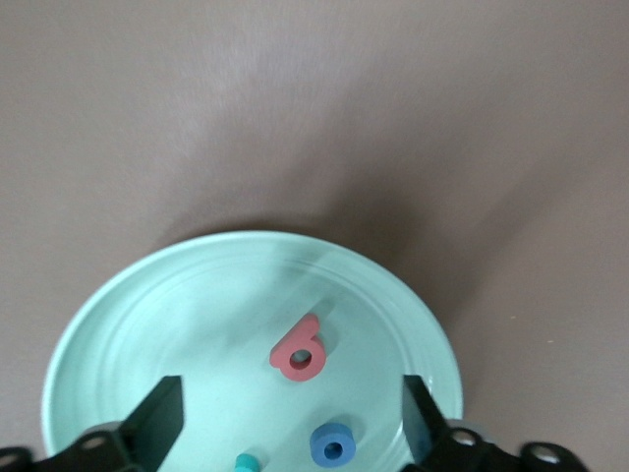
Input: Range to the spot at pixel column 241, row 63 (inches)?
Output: Roughly 7 in.
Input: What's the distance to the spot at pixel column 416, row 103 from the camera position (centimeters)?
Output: Estimated at 18 cm.
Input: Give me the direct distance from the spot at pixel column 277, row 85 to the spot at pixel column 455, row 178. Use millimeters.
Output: I get 95 mm.
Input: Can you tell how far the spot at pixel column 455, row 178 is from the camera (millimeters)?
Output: Its depth is about 185 mm.
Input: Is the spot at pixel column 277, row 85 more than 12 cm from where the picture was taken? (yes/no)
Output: Yes.
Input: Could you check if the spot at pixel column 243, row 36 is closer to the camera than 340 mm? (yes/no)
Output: Yes.
